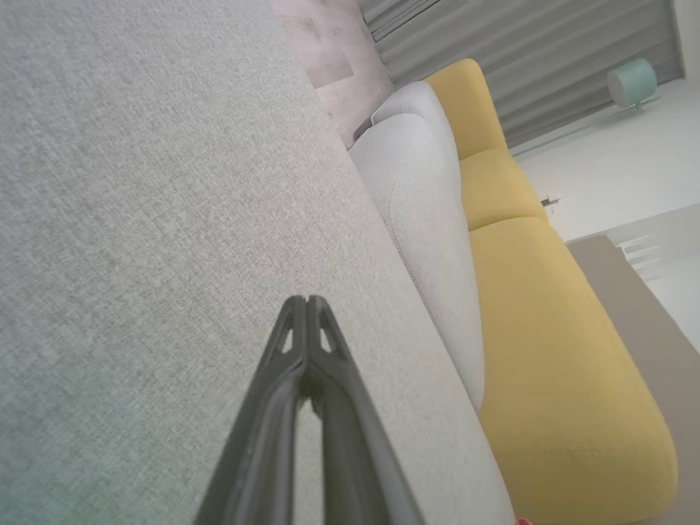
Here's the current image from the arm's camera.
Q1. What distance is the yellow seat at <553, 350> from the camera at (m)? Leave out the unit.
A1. 0.96

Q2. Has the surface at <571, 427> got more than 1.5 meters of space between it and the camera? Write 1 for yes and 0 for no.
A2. 0

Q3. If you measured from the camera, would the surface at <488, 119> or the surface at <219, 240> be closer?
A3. surface at <219, 240>

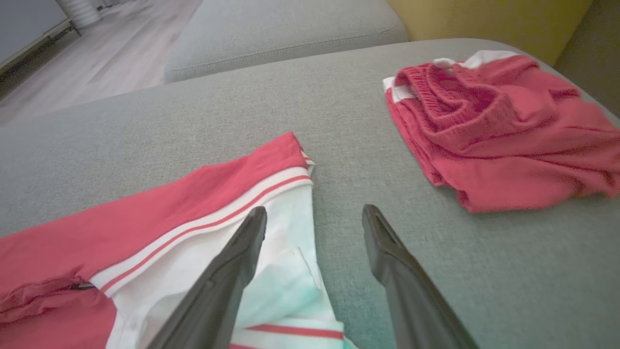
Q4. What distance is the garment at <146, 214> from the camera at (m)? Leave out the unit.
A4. 0.18

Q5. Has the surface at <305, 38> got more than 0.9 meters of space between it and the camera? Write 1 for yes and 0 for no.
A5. 0

